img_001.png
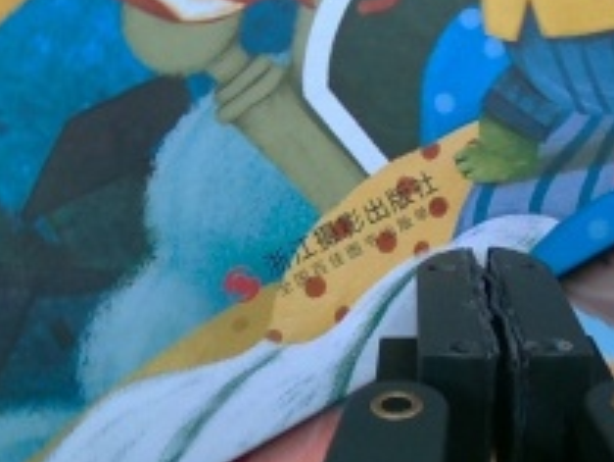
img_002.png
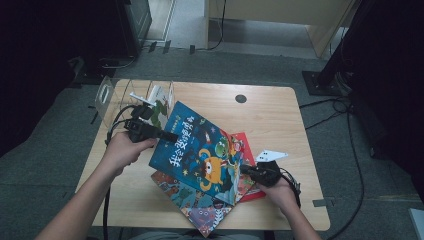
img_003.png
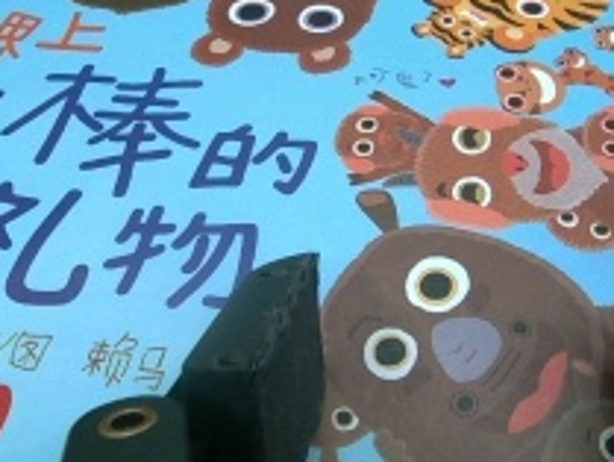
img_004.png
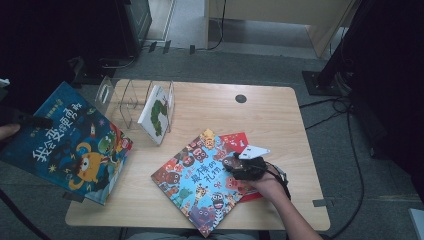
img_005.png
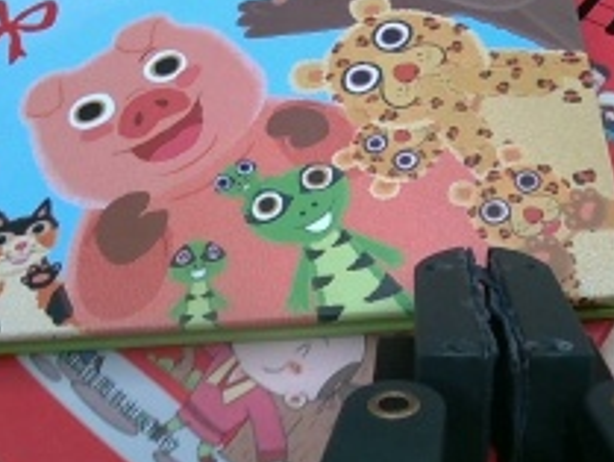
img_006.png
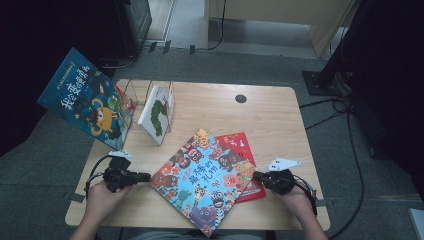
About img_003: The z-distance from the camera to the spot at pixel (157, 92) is 0.157m.
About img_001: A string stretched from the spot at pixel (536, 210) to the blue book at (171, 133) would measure 0.062m.
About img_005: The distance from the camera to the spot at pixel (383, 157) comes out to 0.112m.
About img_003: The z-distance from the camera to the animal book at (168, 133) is 0.149m.
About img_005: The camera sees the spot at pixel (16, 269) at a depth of 0.132m.
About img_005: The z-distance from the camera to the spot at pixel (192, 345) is 0.123m.
